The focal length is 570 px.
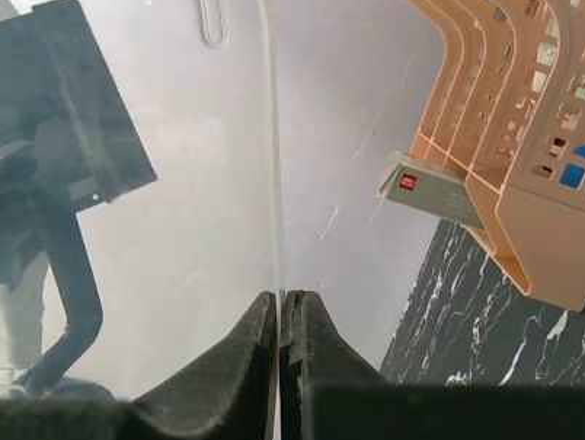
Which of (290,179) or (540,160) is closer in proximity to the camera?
(540,160)

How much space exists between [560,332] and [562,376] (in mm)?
34

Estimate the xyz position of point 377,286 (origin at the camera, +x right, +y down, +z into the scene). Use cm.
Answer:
(12.8, 9.9, 85.0)

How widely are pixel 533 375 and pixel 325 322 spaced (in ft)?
1.234

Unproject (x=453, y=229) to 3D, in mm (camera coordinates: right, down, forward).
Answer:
(206, 12, 726)

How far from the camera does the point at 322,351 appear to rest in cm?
9.7

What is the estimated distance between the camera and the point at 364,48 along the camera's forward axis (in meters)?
0.757

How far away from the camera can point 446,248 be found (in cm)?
72.9

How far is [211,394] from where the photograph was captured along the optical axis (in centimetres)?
7.9

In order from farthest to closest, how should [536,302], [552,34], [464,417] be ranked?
[536,302] > [552,34] > [464,417]

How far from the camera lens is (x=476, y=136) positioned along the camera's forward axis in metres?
0.533

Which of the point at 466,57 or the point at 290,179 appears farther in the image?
the point at 290,179

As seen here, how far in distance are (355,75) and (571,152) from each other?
43.9 cm

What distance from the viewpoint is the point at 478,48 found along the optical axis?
23.87 inches

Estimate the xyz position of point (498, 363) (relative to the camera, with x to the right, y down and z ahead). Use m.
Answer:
(0.181, 0.126, 0.492)

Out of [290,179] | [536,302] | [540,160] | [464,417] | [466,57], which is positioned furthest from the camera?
[290,179]

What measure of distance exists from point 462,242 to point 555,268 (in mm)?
297

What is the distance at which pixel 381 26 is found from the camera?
747 millimetres

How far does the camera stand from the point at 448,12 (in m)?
0.587

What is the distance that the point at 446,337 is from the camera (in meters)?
0.632

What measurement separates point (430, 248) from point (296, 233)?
0.633ft

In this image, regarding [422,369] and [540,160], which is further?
[422,369]

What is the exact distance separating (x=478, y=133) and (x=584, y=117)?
0.176 meters
